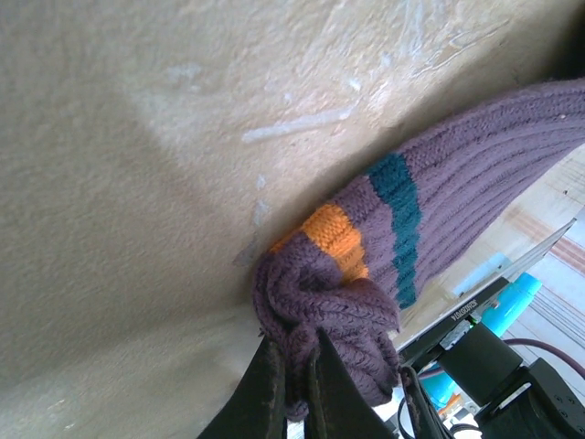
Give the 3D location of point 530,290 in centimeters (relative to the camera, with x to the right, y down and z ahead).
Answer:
(30.8, 9.3, 44.9)

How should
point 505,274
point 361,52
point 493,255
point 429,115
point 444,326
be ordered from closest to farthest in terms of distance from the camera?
point 361,52
point 429,115
point 493,255
point 444,326
point 505,274

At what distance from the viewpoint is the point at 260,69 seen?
0.174 feet

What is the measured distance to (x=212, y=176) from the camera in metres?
0.061

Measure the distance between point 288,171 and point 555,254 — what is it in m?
0.644

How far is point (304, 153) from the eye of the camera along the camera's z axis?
7.1 centimetres

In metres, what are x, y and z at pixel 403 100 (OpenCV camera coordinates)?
(0.026, -0.026, 0.079)

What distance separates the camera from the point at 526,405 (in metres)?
0.282

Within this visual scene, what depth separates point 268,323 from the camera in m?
0.083

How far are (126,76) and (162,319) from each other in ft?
0.174

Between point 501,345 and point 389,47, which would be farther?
point 501,345

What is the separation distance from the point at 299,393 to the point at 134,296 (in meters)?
0.040

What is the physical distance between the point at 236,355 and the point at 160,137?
0.269 feet

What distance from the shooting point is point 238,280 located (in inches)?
3.36

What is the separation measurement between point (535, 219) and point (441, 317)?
0.116 meters

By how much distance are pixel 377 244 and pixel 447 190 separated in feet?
0.095

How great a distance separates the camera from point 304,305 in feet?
0.268

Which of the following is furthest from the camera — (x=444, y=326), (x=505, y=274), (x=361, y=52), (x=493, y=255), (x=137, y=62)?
(x=505, y=274)

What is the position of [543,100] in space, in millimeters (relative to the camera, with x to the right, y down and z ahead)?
(73, -33, 101)

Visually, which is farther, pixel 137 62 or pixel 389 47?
pixel 389 47

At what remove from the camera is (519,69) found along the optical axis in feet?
0.343

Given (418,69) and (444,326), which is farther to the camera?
(444,326)

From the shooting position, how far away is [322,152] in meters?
0.074
